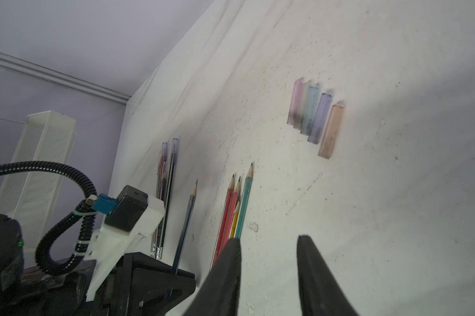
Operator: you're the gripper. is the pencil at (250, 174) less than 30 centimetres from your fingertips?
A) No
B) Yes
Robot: B) Yes
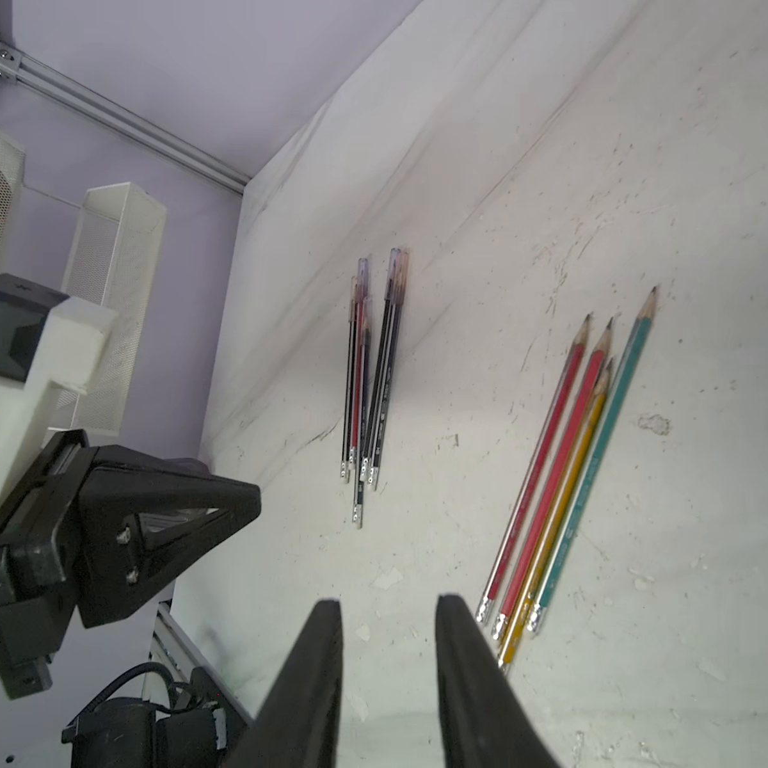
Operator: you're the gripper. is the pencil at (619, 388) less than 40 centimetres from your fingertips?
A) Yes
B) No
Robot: A) Yes
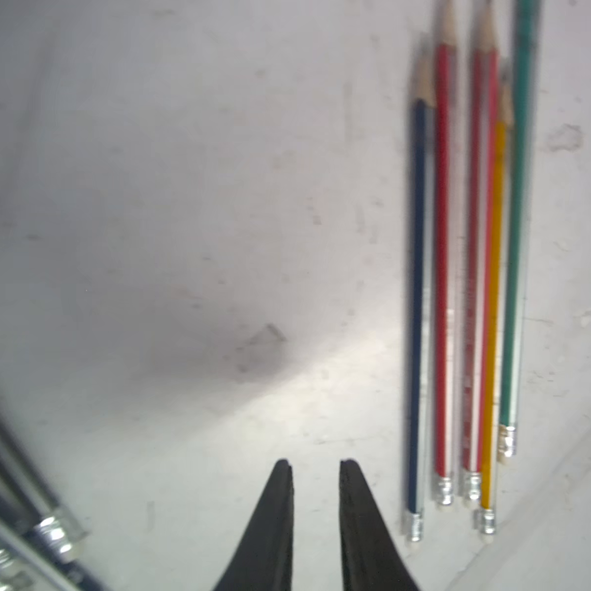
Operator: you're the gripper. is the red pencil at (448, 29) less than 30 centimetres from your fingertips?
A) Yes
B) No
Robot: A) Yes
